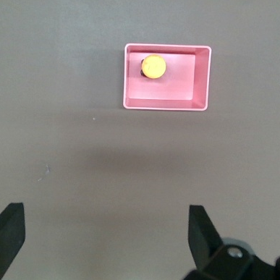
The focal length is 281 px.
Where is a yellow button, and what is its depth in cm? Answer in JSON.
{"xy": [153, 67], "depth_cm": 45.3}
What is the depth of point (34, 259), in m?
0.596
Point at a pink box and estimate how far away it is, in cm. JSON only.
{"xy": [203, 76], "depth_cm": 48.9}
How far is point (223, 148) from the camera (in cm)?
56.6
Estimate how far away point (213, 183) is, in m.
0.577
